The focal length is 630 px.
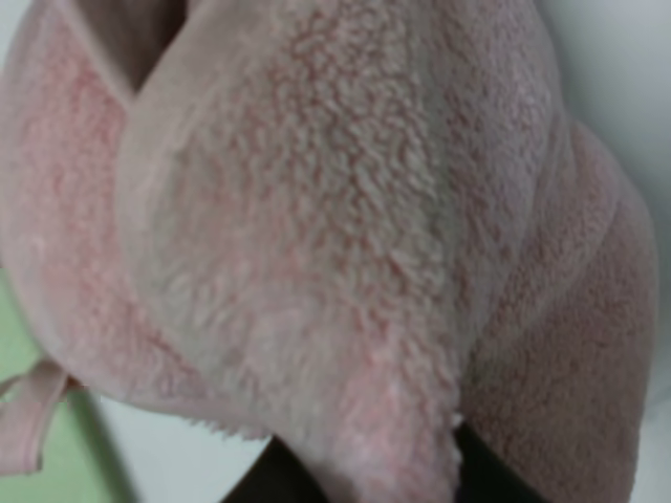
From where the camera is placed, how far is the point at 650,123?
0.267 metres

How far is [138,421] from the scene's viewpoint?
0.956 ft

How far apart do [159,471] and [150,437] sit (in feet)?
0.055

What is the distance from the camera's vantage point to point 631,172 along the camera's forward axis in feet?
0.883

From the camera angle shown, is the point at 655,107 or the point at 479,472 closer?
the point at 479,472

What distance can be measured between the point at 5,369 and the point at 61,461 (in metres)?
0.048

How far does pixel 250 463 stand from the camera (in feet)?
0.972

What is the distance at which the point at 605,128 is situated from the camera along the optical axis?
0.267m

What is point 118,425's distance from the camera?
0.957 feet

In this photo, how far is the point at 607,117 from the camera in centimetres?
26.7

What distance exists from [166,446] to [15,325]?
8.6cm

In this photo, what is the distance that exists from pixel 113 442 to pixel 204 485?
0.151 ft

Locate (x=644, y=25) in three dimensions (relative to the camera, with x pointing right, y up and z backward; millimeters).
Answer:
(123, 93, -261)

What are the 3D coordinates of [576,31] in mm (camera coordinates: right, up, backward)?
(96, 91, -261)

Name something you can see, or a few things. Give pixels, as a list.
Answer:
- fluffy towel [316,241]

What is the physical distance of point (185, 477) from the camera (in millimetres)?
295
